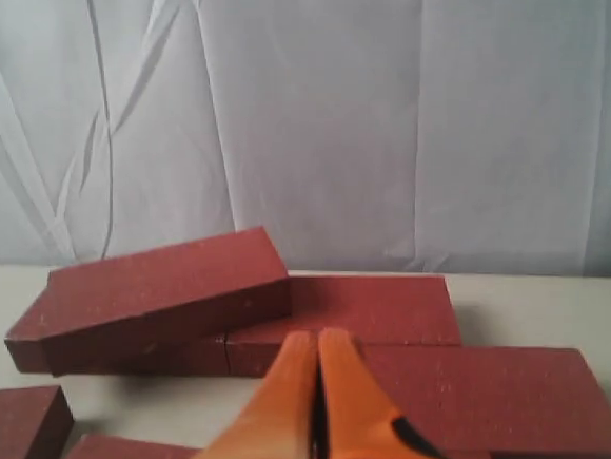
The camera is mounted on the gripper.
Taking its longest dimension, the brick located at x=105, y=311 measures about 27 centimetres.
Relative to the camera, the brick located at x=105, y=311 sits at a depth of 51 centimetres.
